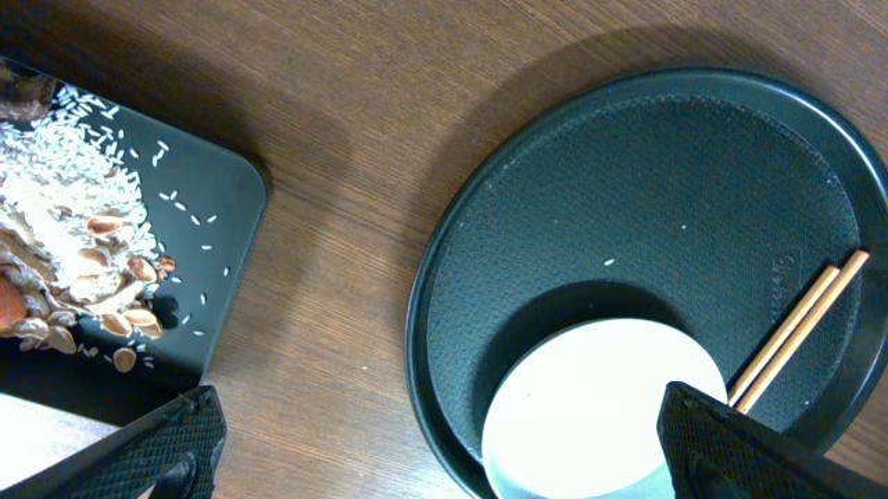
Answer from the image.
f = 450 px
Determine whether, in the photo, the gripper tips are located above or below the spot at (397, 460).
above

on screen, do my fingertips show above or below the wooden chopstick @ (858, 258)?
below

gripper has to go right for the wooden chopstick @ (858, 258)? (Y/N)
Y

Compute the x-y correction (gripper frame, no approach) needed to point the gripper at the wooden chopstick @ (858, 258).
right by 30.6 cm / down by 7.9 cm

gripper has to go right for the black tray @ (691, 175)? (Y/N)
Y

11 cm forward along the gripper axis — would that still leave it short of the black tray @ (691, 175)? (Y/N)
Y

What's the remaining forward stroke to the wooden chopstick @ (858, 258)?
approximately 22.5 cm

